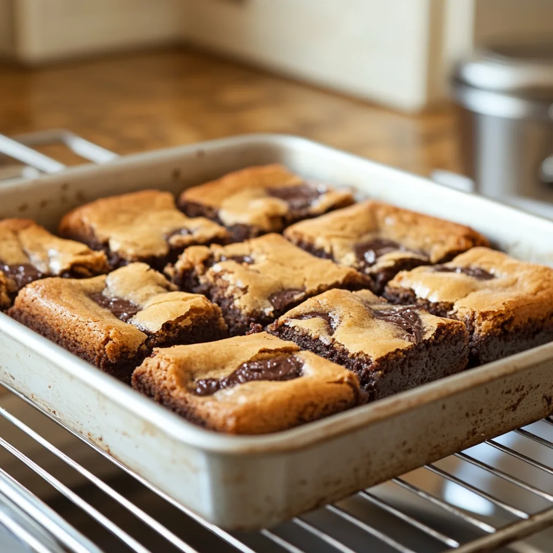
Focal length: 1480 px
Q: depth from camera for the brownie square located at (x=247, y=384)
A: Somewhere near 19.0 inches.
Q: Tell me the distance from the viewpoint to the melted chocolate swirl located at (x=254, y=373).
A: Looks like 19.4 inches.
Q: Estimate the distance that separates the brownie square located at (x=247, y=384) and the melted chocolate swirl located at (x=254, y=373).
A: Around 0.4 inches.
